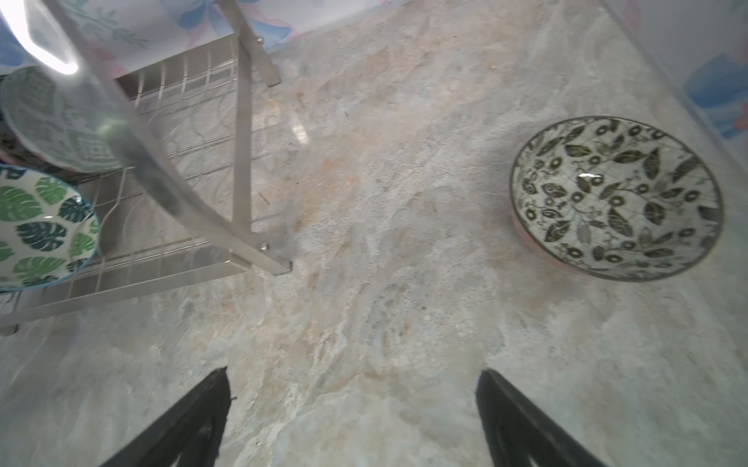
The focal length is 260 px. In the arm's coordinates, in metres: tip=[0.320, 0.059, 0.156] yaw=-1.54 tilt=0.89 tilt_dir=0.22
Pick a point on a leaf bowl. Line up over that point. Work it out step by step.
Leaf bowl: pixel (48, 218)
Where the gripper would land: (390, 365)
Error right in the picture: about -0.394 m
Error up in the picture: about 0.151 m
Picture right, in the arm's axes = (cos(yaw), sin(yaw)) = (cos(-1.54), sin(-1.54)) = (0.031, -1.000)
Picture up, in the arm's axes = (-sin(yaw), cos(yaw)) = (1.000, 0.031)
Move = error right * picture right + error up * picture up = -0.394 * (0.031, -1.000) + 0.151 * (1.000, 0.031) = (0.139, 0.399) m
New position = tip + move = (0.320, 0.059) + (0.139, 0.399) = (0.459, 0.458) m
Length of the move = sqrt(0.139^2 + 0.399^2) = 0.423 m
Lined up before the move (within 0.02 m)? 0.423 >= 0.02, so no
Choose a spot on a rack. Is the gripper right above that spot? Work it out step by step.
Rack: pixel (167, 203)
Where the gripper would land: (390, 365)
Error right in the picture: about -0.110 m
Error up in the picture: about 0.085 m
Picture right, in the arm's axes = (cos(yaw), sin(yaw)) = (cos(-1.54), sin(-1.54)) = (0.031, -1.000)
Picture up, in the arm's axes = (-sin(yaw), cos(yaw)) = (1.000, 0.031)
Move = error right * picture right + error up * picture up = -0.110 * (0.031, -1.000) + 0.085 * (1.000, 0.031) = (0.082, 0.113) m
New position = tip + move = (0.320, 0.059) + (0.082, 0.113) = (0.402, 0.172) m
Length of the move = sqrt(0.082^2 + 0.113^2) = 0.140 m
Lined up (within 0.02 m)? 0.140 >= 0.02, so no
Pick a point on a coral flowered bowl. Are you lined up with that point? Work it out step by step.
Coral flowered bowl: pixel (616, 200)
Where the gripper would land: (390, 365)
Error right in the picture: about 0.193 m
Error up in the picture: about 0.115 m
Picture right, in the arm's axes = (cos(yaw), sin(yaw)) = (cos(-1.54), sin(-1.54)) = (0.031, -1.000)
Picture up, in the arm's axes = (-sin(yaw), cos(yaw)) = (1.000, 0.031)
Move = error right * picture right + error up * picture up = 0.193 * (0.031, -1.000) + 0.115 * (1.000, 0.031) = (0.121, -0.189) m
New position = tip + move = (0.320, 0.059) + (0.121, -0.189) = (0.441, -0.130) m
Length of the move = sqrt(0.121^2 + (-0.189)^2) = 0.224 m
Lined up (within 0.02 m)? 0.224 >= 0.02, so no
